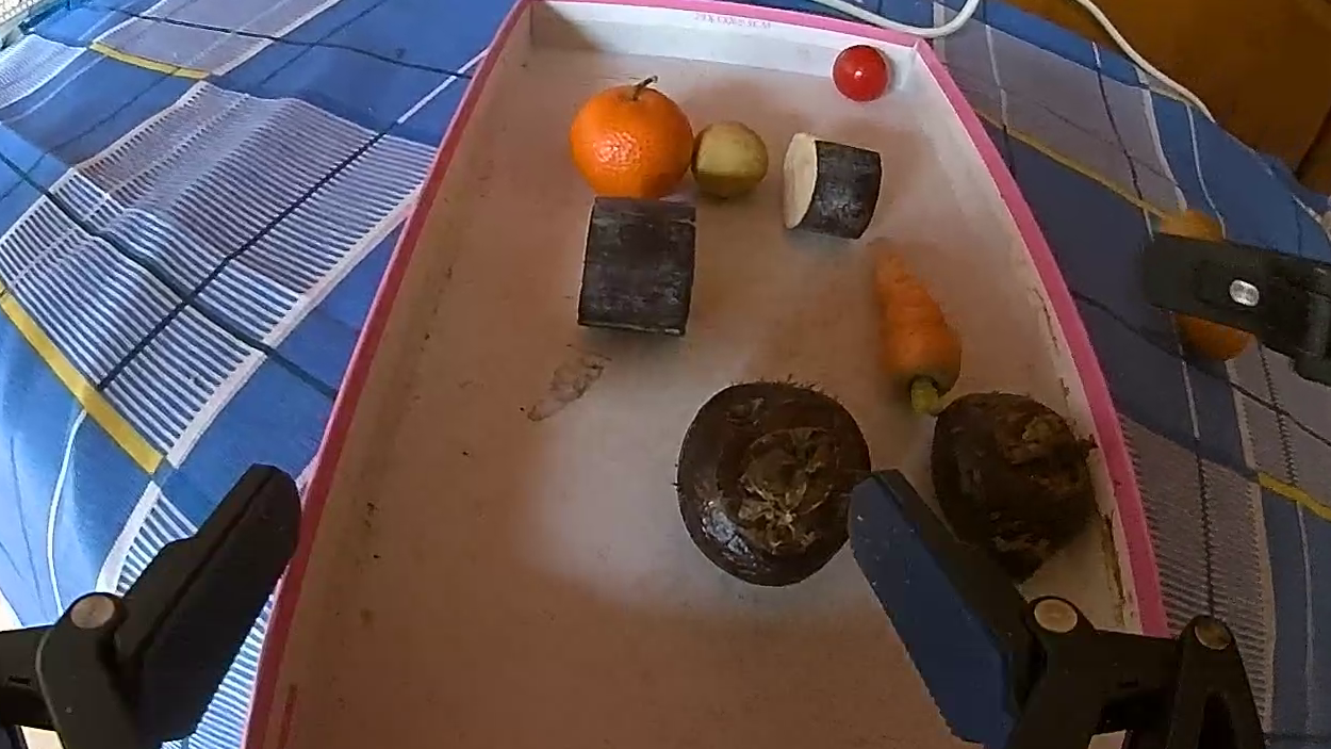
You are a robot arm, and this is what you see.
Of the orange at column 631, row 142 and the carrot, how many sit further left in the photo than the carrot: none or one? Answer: one
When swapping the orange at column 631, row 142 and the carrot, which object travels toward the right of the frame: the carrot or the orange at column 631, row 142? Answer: the orange
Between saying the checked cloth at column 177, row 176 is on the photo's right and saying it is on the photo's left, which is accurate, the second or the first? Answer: the second
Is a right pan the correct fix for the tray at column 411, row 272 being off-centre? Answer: no
